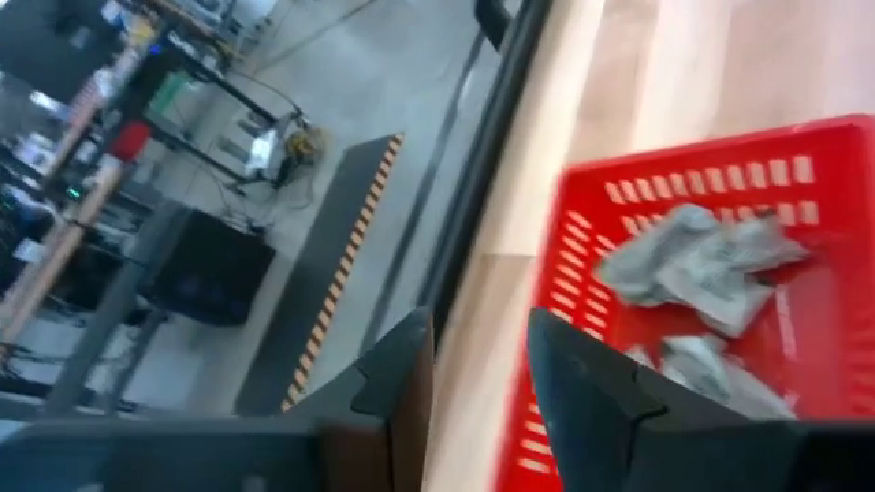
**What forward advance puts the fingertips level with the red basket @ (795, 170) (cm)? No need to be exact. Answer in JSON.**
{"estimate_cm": 7}

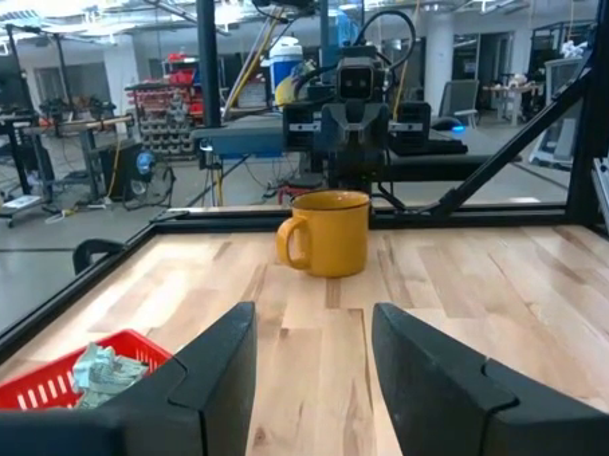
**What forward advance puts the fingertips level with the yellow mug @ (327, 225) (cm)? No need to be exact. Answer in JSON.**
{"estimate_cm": 43}

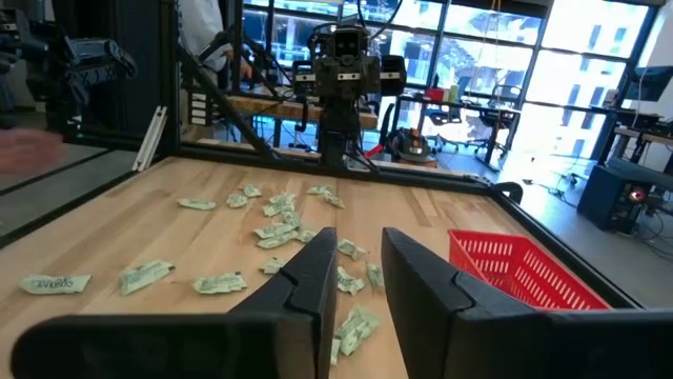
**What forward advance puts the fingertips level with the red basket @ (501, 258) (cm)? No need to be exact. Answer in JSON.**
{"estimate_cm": 29}

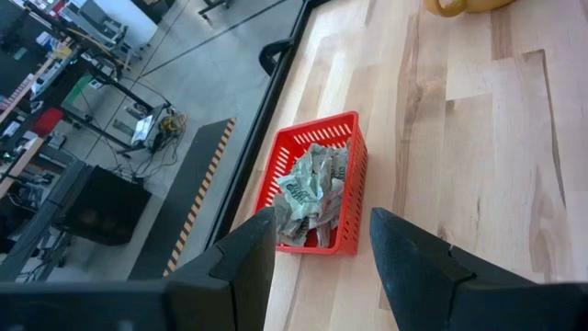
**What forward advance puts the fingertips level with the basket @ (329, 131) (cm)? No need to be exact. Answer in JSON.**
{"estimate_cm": 24}

